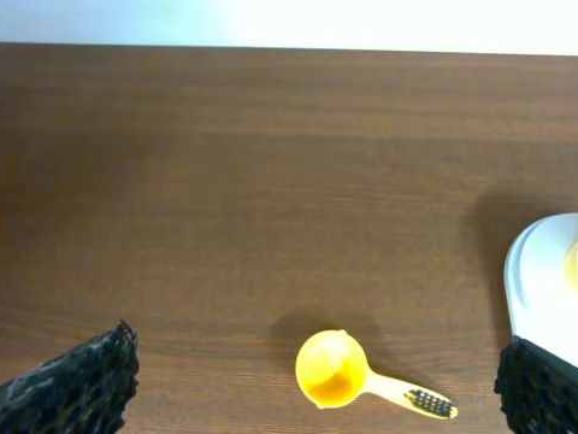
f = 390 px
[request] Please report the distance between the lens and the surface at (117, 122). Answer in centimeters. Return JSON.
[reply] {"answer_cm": 52}
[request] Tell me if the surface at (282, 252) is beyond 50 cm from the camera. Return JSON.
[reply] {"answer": false}
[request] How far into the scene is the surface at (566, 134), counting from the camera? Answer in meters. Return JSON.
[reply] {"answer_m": 0.46}
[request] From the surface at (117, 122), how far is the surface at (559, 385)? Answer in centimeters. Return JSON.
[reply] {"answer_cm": 55}
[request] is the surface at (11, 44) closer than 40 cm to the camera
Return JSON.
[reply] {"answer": false}
